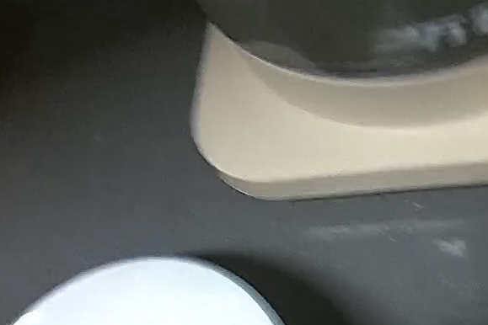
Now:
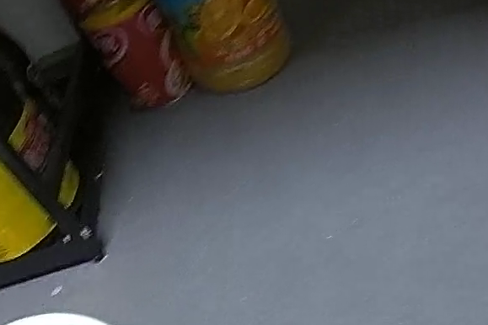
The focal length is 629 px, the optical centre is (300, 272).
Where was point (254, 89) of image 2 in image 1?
out of view
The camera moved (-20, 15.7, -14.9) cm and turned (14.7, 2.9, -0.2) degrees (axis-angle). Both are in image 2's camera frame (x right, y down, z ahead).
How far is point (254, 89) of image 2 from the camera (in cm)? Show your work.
In image 1: out of view, so can't triangulate
Depth ~ 46.5 cm
